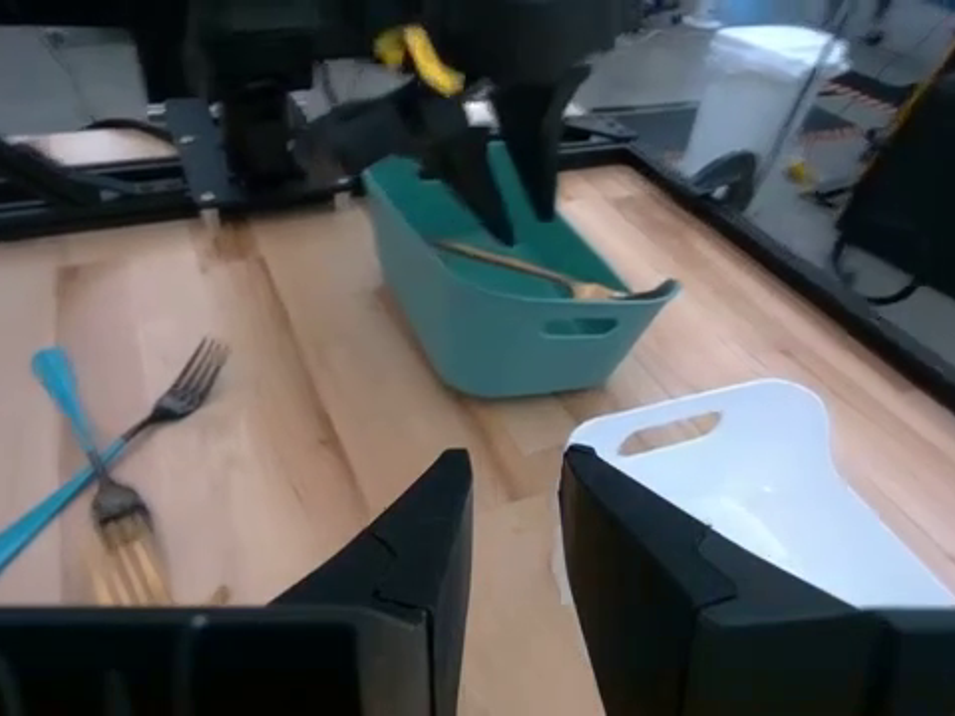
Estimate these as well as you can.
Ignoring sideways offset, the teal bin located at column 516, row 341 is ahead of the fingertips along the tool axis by 24.3 cm.
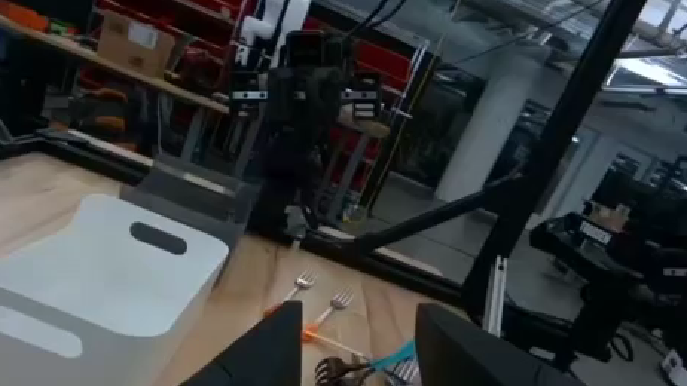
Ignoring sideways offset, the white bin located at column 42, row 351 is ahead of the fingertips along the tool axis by 14.9 cm.
